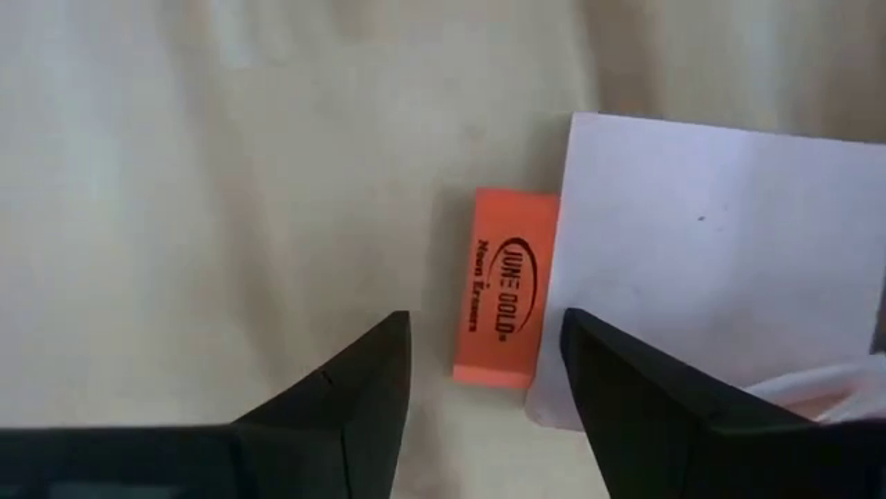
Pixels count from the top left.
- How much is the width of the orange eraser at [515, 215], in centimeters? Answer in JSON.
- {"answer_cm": 1.7}
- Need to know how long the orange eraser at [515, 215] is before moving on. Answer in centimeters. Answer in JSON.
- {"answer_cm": 4.2}
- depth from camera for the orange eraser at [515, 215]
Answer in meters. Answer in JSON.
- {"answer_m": 0.094}
